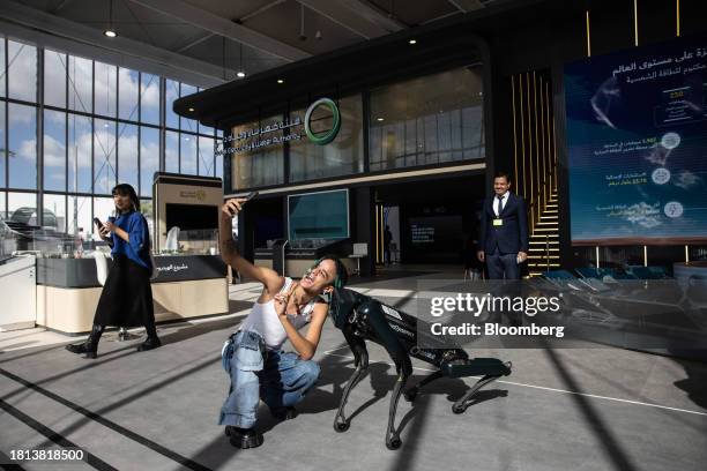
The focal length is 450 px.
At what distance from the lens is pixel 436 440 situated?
2.06 m

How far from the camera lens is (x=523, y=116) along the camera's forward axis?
873cm

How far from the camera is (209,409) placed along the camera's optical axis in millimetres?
2508

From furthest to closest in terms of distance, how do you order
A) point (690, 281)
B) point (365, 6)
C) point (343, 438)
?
point (365, 6) > point (690, 281) > point (343, 438)

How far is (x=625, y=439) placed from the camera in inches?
79.9

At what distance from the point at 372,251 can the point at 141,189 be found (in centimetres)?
1302

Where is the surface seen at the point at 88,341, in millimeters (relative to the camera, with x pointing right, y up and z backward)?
(-2253, -898, -3822)

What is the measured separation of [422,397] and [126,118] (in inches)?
825

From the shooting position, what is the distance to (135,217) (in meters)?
3.99

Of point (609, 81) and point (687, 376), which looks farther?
point (609, 81)

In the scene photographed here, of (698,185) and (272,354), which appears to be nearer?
(272,354)

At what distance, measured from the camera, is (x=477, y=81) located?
30.8 feet

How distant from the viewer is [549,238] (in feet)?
27.3

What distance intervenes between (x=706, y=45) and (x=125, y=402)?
7.27m

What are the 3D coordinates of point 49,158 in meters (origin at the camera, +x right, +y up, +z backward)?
(-11.44, 2.89, -16.91)

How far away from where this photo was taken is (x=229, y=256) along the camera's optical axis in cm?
194

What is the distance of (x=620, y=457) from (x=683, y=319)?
7.58ft

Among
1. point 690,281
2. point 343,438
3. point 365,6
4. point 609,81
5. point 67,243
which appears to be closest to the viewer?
point 343,438

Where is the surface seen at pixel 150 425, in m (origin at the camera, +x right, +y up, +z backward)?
(-1.03, -0.97, -2.29)

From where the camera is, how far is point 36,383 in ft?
10.0

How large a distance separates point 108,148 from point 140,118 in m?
2.13

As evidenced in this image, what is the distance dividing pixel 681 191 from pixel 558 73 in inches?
96.2

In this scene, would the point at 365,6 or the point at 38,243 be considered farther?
the point at 365,6
